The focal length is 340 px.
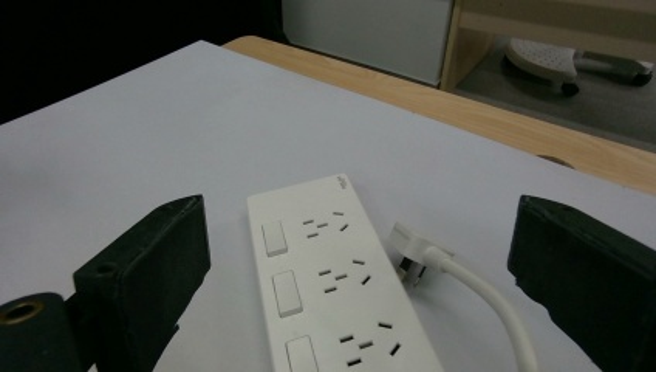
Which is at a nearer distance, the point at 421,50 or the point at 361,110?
the point at 361,110

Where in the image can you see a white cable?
(494, 296)

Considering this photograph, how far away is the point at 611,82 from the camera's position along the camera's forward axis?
1501 millimetres

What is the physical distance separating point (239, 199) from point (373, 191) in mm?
120

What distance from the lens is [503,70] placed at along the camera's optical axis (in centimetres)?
164.4

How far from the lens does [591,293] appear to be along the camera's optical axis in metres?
0.069

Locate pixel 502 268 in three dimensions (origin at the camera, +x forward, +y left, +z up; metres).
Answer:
(0.237, -0.124, -0.059)

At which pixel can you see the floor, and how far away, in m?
[615,106], 1.372 m

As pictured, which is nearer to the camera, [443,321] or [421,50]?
[443,321]

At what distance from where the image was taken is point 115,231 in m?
0.283

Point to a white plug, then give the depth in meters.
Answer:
[407,251], 0.209 meters

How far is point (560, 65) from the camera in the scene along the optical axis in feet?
4.791

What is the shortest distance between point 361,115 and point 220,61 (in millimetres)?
263

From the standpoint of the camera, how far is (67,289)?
24.6 cm

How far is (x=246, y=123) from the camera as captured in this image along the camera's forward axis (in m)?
0.387

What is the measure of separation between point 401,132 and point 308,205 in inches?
6.05

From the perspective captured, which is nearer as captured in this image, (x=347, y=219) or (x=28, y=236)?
(x=347, y=219)

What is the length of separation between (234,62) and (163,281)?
49.2 cm

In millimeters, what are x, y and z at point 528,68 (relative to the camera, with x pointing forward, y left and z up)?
(1528, -919, 533)

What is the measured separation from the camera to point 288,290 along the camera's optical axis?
208 mm
